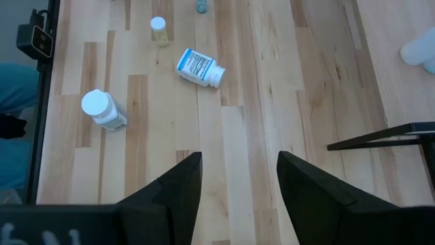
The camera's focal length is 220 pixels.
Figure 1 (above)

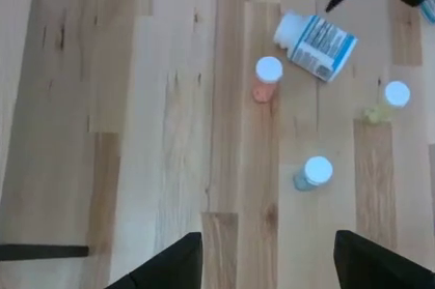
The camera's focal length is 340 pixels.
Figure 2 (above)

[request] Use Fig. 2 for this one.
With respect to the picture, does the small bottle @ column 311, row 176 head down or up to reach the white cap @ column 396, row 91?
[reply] up
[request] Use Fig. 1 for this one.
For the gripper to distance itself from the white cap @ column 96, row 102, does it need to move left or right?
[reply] right
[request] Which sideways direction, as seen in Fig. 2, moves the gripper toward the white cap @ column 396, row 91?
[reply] right
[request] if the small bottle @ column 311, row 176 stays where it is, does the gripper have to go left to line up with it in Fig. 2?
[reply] no
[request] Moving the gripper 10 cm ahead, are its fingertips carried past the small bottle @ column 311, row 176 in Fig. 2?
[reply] no
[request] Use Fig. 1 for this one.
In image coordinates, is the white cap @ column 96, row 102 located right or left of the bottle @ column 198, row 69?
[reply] left
